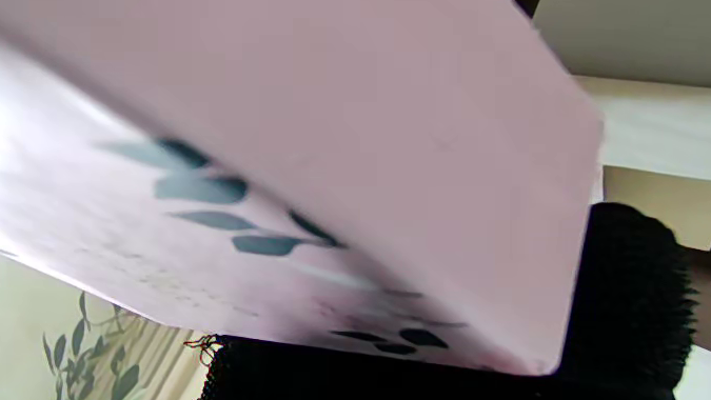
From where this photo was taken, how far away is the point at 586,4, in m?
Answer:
0.41 m
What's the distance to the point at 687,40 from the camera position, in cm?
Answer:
41 cm
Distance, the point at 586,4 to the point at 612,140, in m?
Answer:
0.12 m
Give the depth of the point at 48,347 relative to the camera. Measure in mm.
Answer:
790 mm
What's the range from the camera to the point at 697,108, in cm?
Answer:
47 cm
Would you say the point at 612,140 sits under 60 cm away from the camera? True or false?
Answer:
true
